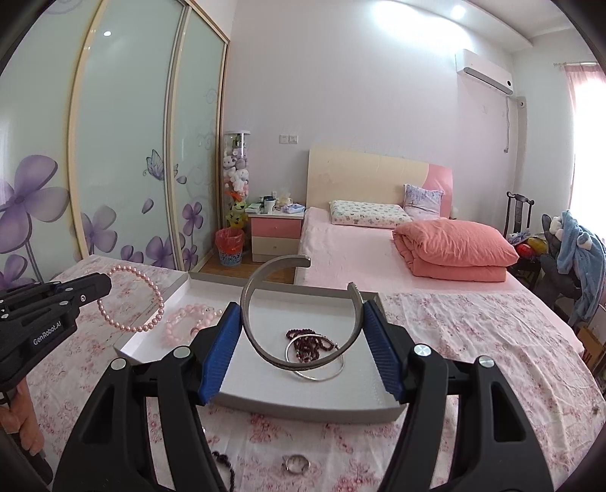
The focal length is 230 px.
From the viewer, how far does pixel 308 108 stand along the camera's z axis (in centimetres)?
190.7

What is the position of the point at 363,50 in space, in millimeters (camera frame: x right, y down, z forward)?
(603, -1924, 1636)

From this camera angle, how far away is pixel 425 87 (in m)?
1.72

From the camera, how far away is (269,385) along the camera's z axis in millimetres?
220

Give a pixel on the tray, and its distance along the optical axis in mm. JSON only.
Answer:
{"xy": [303, 407], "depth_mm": 165}

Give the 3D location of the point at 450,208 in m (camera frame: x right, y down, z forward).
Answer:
(1.516, -0.380, 2.031)

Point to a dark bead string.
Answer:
(225, 462)

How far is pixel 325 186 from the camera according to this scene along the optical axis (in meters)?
2.08

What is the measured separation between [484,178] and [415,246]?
1.86m

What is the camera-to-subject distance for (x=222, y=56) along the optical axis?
64.42 inches

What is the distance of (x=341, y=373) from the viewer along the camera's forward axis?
23.9cm

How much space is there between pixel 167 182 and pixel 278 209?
3.205 ft

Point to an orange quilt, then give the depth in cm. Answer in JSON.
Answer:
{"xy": [455, 246], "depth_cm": 98.6}

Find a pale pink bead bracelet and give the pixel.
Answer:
(186,320)

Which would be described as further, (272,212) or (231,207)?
(231,207)

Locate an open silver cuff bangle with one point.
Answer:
[265,348]

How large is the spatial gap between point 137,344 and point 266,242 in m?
1.79

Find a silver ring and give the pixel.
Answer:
(295, 464)

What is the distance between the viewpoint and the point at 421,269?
1.07 m

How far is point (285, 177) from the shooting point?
215.1cm

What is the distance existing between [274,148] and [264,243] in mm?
895

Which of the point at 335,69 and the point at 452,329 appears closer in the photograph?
the point at 452,329

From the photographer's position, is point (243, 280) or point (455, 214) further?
point (455, 214)
